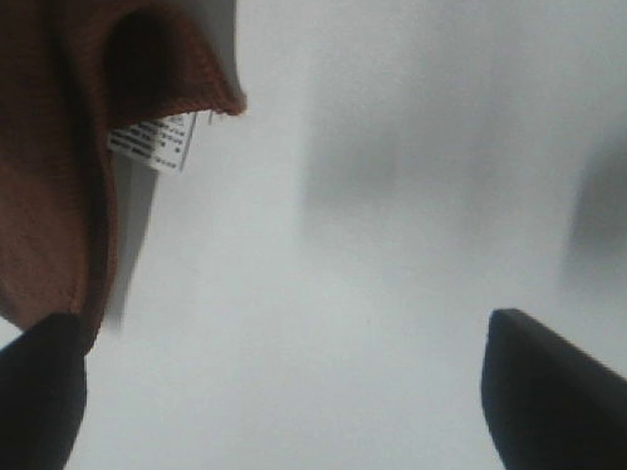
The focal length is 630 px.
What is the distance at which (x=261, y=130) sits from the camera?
6.65 inches

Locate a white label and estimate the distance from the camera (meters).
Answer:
(158, 141), 0.183 meters

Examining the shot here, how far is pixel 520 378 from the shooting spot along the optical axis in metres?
0.108

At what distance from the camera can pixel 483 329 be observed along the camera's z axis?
0.165 meters

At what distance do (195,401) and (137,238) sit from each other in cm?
5.9

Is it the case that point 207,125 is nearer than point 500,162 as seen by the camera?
No

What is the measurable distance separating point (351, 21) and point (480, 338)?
0.086 meters

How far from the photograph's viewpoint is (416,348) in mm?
174

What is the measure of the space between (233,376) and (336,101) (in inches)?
3.79

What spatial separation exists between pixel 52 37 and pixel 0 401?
0.361ft

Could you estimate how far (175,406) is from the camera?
0.218 metres

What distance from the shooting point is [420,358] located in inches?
6.87

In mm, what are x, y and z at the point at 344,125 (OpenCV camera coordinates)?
(8, -28, 160)

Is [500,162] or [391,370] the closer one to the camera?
[500,162]

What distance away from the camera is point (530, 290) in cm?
15.6

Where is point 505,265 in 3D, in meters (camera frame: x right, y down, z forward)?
(0.046, 0.007, 0.156)

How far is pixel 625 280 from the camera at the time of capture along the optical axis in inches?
5.80

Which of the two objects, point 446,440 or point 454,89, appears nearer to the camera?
point 454,89
